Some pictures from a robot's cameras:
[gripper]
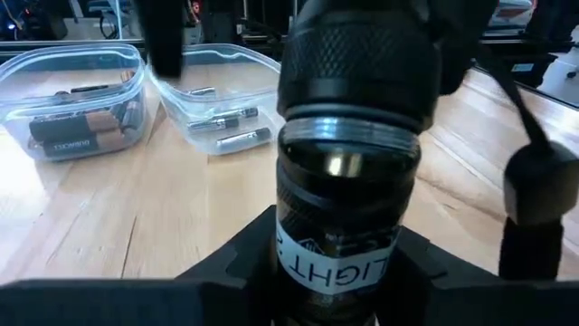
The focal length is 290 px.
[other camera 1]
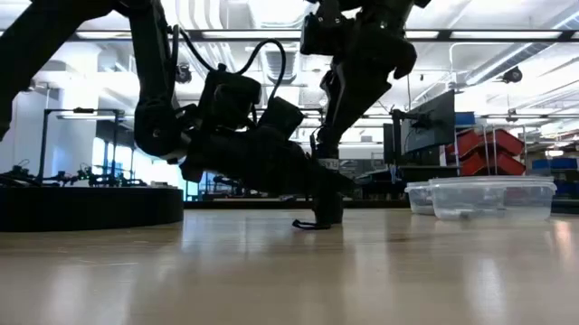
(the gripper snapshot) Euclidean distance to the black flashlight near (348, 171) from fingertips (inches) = 2.3
